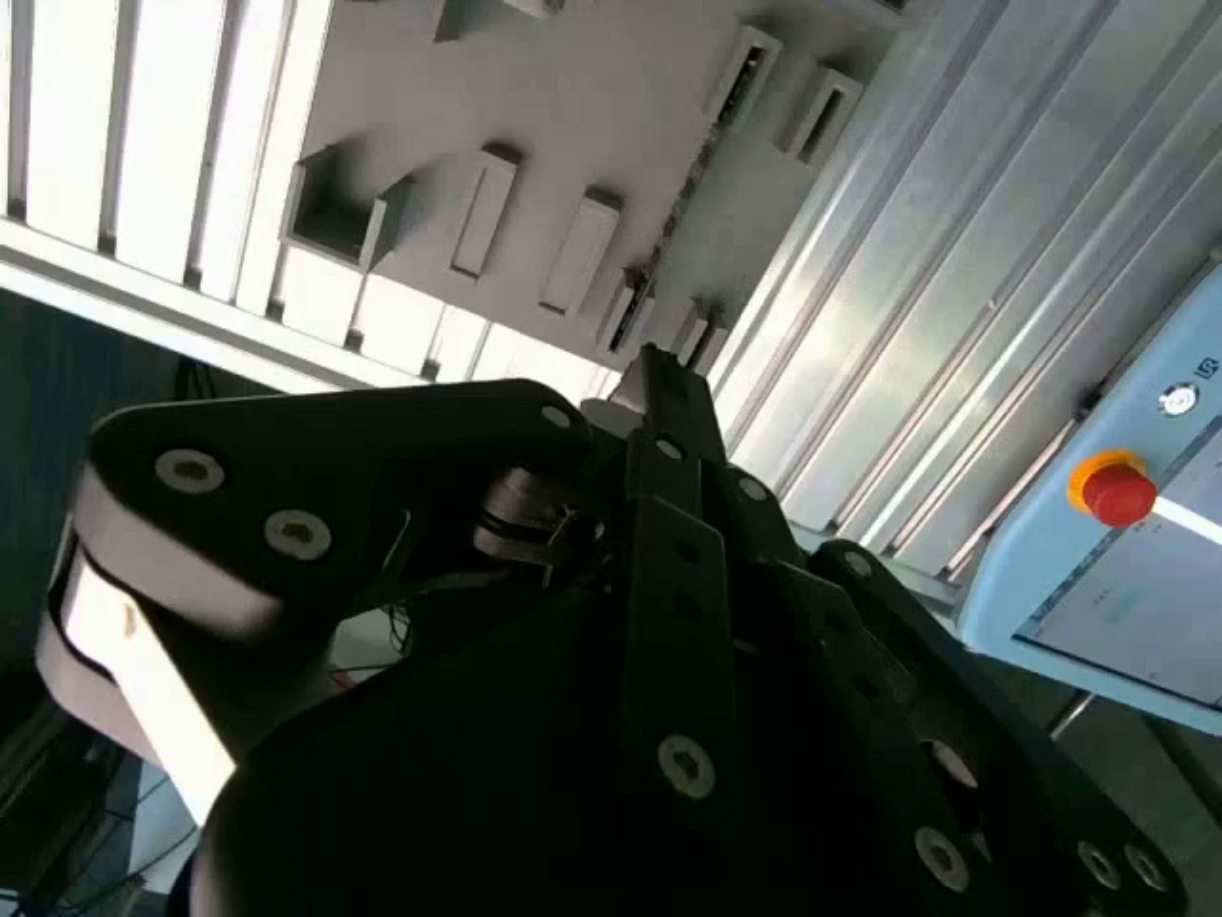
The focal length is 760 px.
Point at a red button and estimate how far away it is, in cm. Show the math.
Position in the image: (1117, 495)
Opposite edges: (1096, 518), (1141, 473)
Size in pixels = sqrt((1141 - 1096)^2 + (518 - 473)^2) = 64 px
Actual size ≈ 2.9 cm
Distance = focal length * actual size / size in pixels = 760 * 2.9 / 64 = 34.4 cm
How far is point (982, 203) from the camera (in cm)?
33.6
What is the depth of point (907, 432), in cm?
39.9
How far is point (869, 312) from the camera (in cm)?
36.4
